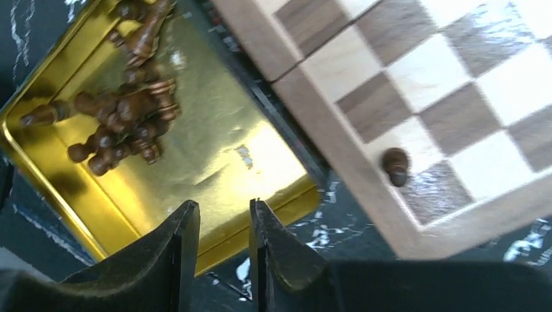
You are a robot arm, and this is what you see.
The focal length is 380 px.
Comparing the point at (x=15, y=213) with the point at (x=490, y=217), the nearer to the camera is the point at (x=490, y=217).
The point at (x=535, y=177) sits 20.5 cm from the camera.
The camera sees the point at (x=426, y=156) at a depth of 21.3 cm.
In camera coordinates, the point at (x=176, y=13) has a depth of 23.7 cm.
